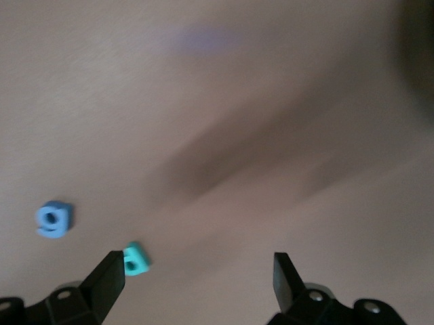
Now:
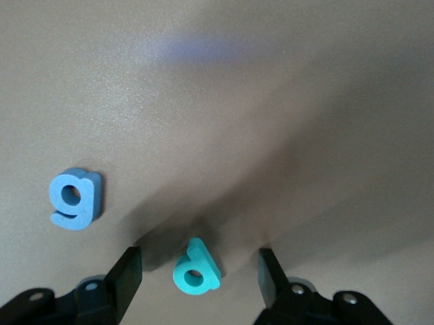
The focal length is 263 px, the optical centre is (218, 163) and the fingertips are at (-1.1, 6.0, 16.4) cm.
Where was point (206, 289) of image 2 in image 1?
[139, 272]
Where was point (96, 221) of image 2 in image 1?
[69, 232]
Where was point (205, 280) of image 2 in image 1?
[139, 267]
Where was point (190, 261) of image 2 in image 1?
[129, 256]
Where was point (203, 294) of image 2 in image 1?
[137, 275]
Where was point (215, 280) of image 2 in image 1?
[146, 266]
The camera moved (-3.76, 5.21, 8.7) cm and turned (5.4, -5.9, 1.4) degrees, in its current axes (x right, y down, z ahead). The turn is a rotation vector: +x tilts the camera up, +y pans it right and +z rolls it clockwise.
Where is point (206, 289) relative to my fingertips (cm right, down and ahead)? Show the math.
Same point in image 1: (139, 272)
Lens distortion: small
Without the rotation = (139, 272) rotated by (-5.4, 5.9, -1.4) degrees = (168, 301)
Disparity in x = 168 - 206 = -38 px
Pixels from centre = 168 - 218 = -50 px
Depth = (focal length * move right - pixels from centre * move ahead) / disparity = (263 * (-3.76) - (-50) * 8.7) / (-38) = (-988.88 - (-435)) / (-38) = -553.88 / (-38) = 14.6 cm
Right of the camera = (x - centre x) * depth / focal length = (206 - 218) * 14.6 / 263 = -0.7 cm
Down from the camera = (y - centre y) * depth / focal length = (289 - 163) * 14.6 / 263 = 7.0 cm
Offset = (right, down, depth) - fingertips = (-0.7, 7.0, 14.6) - (-1.1, 6.0, 16.4) = (0.4, 1.0, -1.8) cm
Is that point where the fingertips would close? yes
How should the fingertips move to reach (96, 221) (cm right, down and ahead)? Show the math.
Same point in image 1: (69, 232)
Lens distortion: small
Without the rotation = (69, 232) rotated by (-5.4, 5.9, -1.4) degrees = (101, 258)
Disparity in y = 258 - 221 = 37 px
Pixels from centre = 258 - 163 = 95 px
Depth = (focal length * move down - pixels from centre * move ahead) / disparity = (263 * 5.21 - 95 * 8.7) / 37 = (1370.23 - 826.5) / 37 = 543.73 / 37 = 14.7 cm
Right of the camera = (x - centre x) * depth / focal length = (96 - 218) * 14.7 / 263 = -6.8 cm
Down from the camera = (y - centre y) * depth / focal length = (221 - 163) * 14.7 / 263 = 3.2 cm
Offset = (right, down, depth) - fingertips = (-6.8, 3.2, 14.7) - (-1.1, 6.0, 16.4) = (-5.7, -2.8, -1.7) cm
Is that point where the fingertips would close? no
